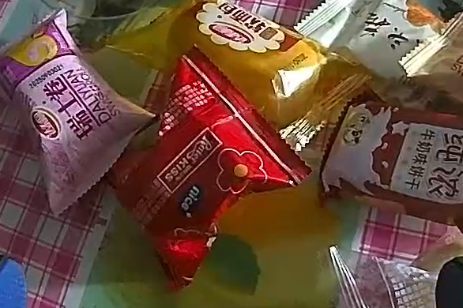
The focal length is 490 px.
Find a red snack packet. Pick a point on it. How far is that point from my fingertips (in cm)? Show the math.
Where the fingertips would meet: pixel (227, 246), depth ≈ 13.1 cm
Red snack packet: pixel (214, 150), depth ≈ 18.2 cm
Ahead = object depth − fingertip depth = 18.2 − 13.1 = 5.1 cm
Right of the fingertips ≈ -0.5 cm
Down from the fingertips ≈ -2.4 cm
Total distance = √(ahead² + right² + down²) = √(5.1² + (-0.5)² + (-2.4)²) = 5.7 cm
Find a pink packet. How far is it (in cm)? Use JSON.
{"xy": [82, 125], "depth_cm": 21.2}
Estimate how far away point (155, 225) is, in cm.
19.1
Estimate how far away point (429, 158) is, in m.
0.182
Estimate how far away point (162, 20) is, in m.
0.239
